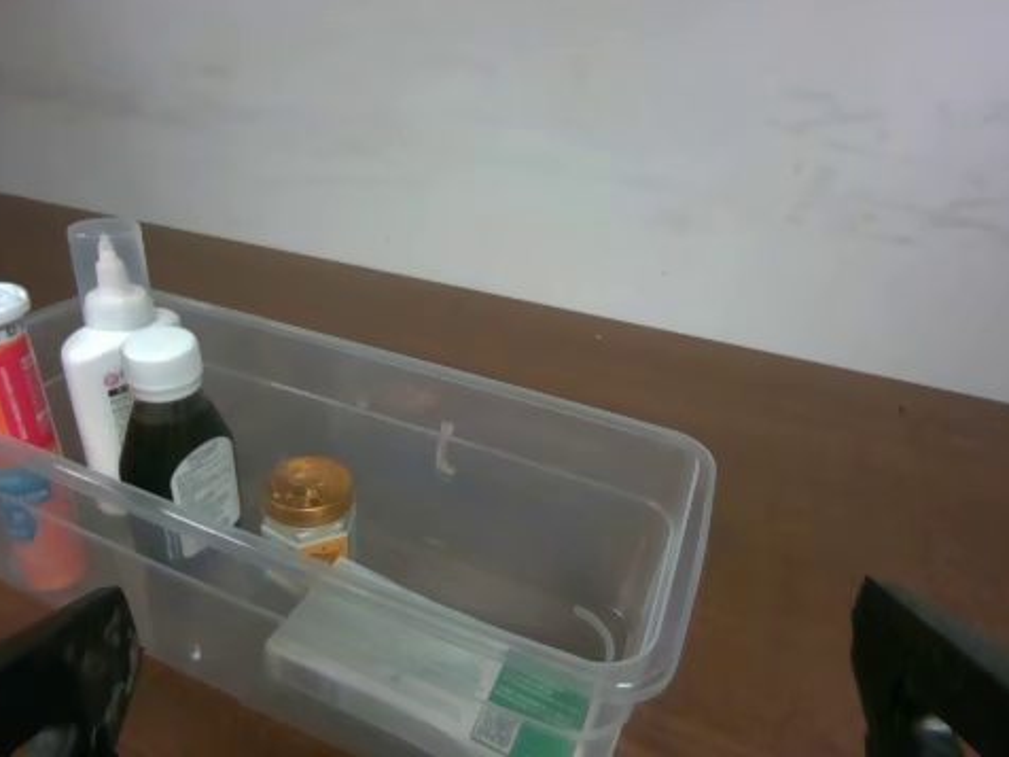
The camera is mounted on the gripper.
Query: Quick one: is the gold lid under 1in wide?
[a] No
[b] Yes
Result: [a]
